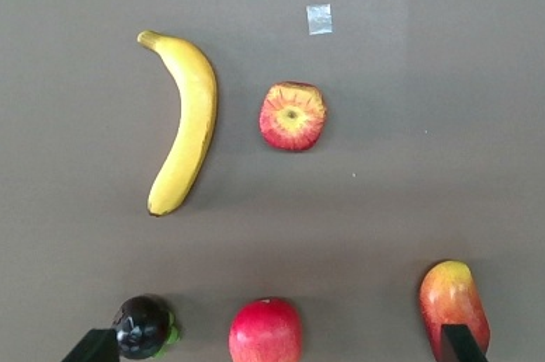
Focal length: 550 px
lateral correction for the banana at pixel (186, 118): left
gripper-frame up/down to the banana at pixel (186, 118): 4.4 cm up
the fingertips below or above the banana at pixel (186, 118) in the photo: below
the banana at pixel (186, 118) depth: 54.6 cm
